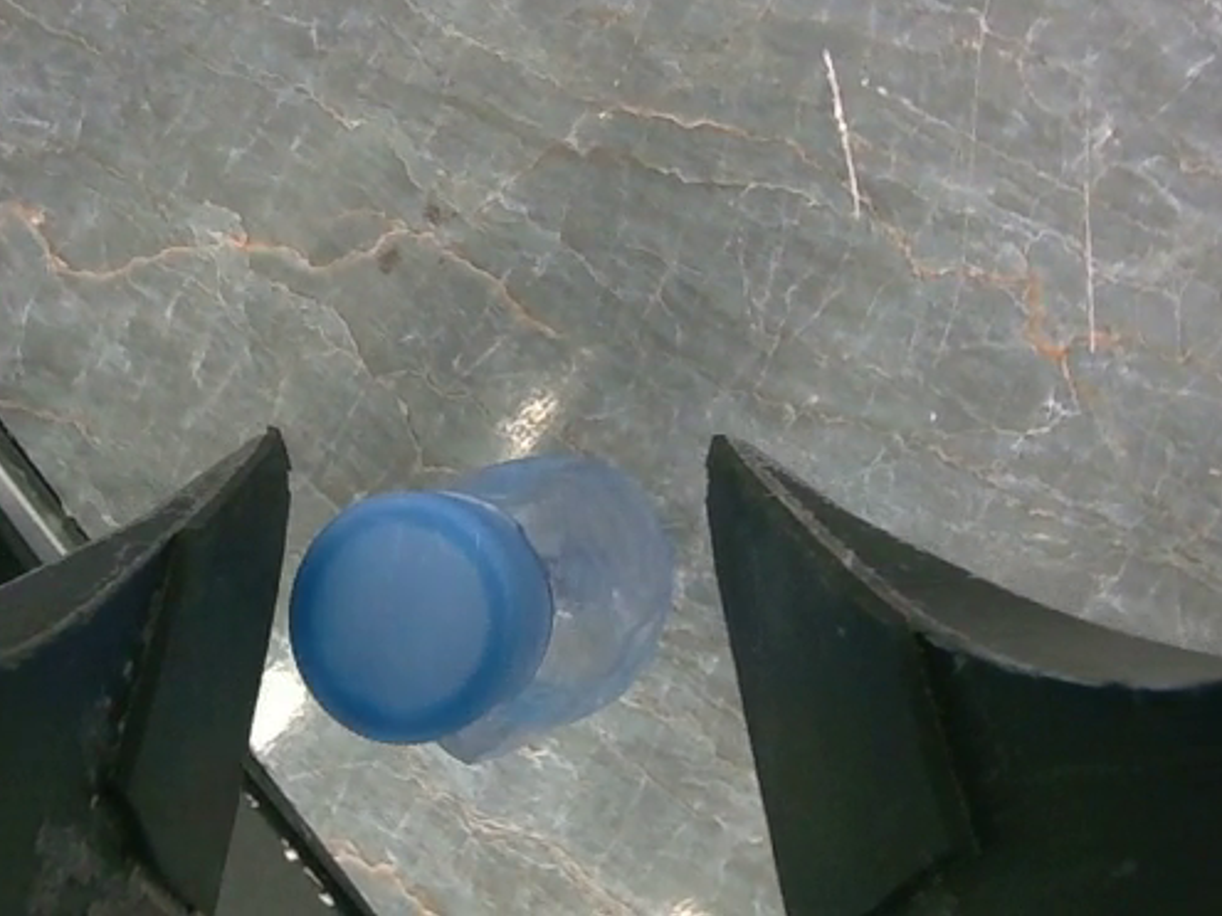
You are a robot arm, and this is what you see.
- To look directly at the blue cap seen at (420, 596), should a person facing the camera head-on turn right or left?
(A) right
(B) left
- A
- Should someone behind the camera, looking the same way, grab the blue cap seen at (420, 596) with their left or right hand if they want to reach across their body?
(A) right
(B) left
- A
